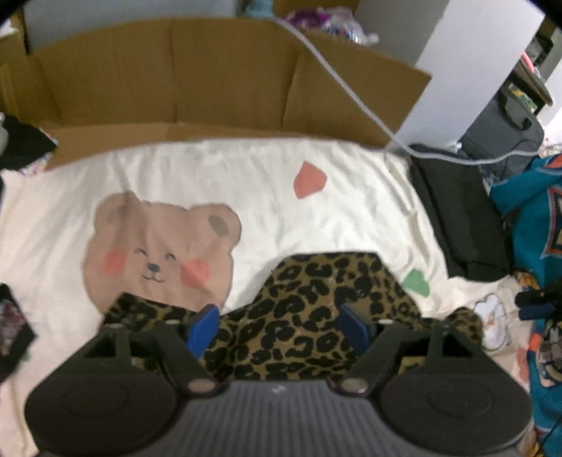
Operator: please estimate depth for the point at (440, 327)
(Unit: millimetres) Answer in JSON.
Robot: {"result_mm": 83}
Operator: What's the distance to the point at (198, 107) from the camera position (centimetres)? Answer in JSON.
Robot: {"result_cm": 43.1}
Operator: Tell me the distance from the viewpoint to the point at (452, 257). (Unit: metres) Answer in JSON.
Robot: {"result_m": 0.399}
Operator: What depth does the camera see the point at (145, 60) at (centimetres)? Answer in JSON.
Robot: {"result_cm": 31.8}
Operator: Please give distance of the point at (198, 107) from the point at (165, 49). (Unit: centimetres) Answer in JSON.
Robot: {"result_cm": 14.1}
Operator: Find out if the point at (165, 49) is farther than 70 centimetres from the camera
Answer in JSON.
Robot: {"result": false}
